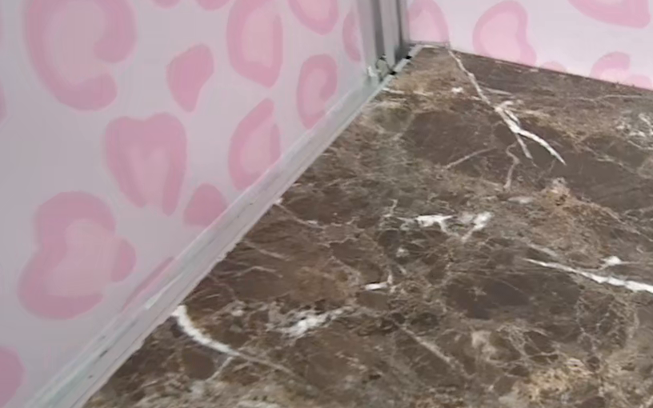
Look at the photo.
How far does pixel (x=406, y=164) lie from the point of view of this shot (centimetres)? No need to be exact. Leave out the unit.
35
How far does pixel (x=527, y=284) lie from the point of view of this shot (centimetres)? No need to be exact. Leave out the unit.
26
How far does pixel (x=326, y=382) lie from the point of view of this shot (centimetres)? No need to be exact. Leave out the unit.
24
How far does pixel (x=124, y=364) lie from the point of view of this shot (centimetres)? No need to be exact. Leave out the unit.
27
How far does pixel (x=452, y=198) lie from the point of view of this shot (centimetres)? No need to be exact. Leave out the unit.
32
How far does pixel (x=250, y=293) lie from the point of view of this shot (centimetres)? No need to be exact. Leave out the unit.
29
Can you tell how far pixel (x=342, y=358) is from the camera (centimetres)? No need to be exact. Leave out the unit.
25
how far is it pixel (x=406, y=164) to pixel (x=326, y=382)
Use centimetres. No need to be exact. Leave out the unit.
16
